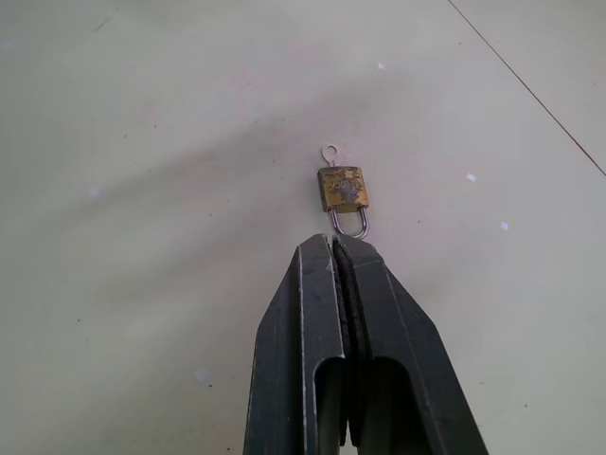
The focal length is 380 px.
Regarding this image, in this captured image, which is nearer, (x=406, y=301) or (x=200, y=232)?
(x=406, y=301)

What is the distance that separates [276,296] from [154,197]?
0.371 ft

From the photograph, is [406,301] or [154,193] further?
[154,193]

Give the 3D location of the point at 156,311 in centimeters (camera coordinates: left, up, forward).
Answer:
(5.3, -3.2, 13.9)

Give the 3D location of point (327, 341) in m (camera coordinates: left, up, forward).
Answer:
(-0.005, -0.019, 0.061)

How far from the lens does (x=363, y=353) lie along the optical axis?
0.199 feet

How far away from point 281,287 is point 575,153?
24.8 cm

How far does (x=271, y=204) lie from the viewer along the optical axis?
171 millimetres

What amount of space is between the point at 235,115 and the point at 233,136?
1.4 cm

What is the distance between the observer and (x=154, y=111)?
183 millimetres

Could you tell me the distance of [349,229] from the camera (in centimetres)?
17.0

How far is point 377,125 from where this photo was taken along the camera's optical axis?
0.656 feet

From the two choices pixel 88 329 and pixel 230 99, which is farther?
pixel 230 99

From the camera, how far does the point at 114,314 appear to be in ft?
0.451

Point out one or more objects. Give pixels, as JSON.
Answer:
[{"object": "small silvery key ring", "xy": [329, 151]}]

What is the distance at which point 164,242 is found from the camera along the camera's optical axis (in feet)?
0.504

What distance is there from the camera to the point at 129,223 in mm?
155

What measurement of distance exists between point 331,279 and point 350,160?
12.6 cm
